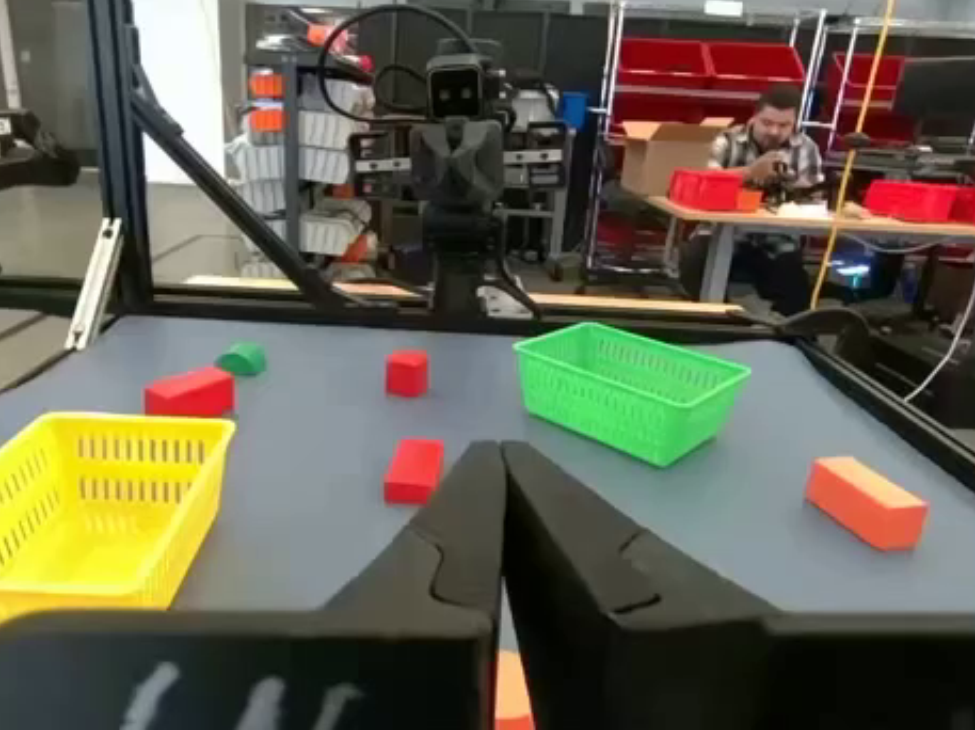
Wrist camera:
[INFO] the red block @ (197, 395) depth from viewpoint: 503 mm
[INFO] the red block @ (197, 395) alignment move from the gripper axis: left 183 mm and down 154 mm
